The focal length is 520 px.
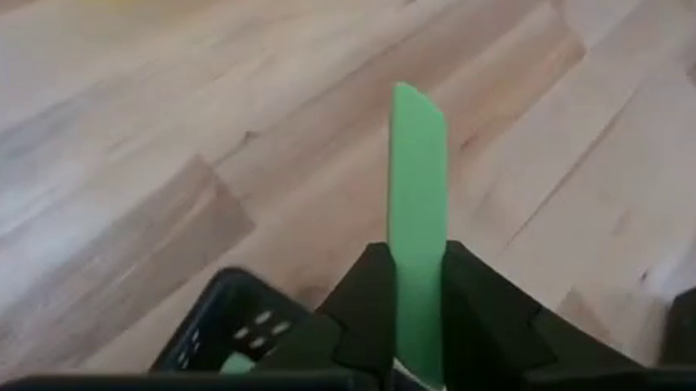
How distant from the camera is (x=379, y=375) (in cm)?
6.4

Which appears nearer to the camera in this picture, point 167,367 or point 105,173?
point 167,367

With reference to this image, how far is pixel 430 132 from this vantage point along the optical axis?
0.11 meters

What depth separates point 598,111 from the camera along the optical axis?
1.107ft

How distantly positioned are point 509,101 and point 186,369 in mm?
232

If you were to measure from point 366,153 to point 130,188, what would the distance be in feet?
0.36

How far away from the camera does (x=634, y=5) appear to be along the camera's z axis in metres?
0.39

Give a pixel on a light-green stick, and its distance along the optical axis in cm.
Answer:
(417, 209), 10.3 cm

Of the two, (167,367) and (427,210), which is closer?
(427,210)

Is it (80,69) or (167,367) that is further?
(80,69)

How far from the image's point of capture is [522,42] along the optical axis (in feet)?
1.08

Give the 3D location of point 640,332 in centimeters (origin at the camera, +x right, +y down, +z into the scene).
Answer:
(16.9, 7.9, 29.5)

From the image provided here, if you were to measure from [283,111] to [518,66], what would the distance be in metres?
0.16

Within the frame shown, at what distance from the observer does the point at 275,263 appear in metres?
0.23

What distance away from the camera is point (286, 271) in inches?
9.10

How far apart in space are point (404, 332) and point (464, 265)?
1.6 centimetres

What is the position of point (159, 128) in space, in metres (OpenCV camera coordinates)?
(-0.082, -0.029, 0.229)

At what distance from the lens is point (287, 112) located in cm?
25.4
